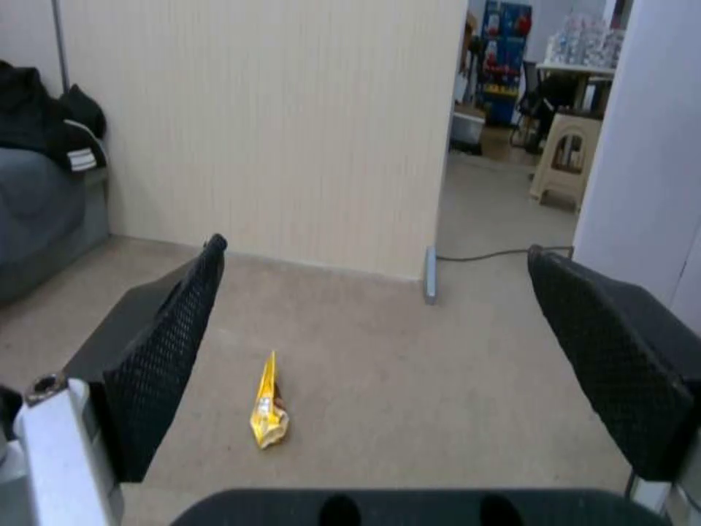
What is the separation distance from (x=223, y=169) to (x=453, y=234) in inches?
41.23

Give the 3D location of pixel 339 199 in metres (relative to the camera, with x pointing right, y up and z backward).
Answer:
(-0.045, 0.168, -1.222)

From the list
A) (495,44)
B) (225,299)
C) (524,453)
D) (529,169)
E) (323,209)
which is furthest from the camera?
(495,44)

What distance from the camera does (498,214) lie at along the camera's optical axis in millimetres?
2040

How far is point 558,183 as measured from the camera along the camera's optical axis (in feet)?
7.465

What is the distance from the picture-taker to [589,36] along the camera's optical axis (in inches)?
107.93

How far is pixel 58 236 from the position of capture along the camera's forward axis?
3.373ft

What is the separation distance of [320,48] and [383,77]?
204mm

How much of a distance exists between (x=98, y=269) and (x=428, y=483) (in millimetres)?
1080

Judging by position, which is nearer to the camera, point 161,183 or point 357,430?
point 357,430

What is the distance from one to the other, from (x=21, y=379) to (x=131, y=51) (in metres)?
0.791

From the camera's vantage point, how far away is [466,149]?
12.205 ft

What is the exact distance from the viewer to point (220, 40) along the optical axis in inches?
43.74

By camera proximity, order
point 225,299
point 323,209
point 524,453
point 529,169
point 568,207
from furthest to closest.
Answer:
point 529,169
point 568,207
point 323,209
point 225,299
point 524,453

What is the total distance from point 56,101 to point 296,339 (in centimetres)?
98.8

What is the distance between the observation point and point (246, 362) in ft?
2.786

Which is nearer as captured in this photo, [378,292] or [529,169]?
[378,292]

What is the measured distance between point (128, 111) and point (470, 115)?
317.2 cm

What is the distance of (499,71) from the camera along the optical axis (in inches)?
234.87

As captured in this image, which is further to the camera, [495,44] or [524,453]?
[495,44]

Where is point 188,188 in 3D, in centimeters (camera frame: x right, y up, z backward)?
(-57.0, 19.9, -124.3)

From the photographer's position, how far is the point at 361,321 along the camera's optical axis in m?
1.042

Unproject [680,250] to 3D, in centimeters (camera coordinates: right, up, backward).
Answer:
(103.0, 3.4, -112.3)
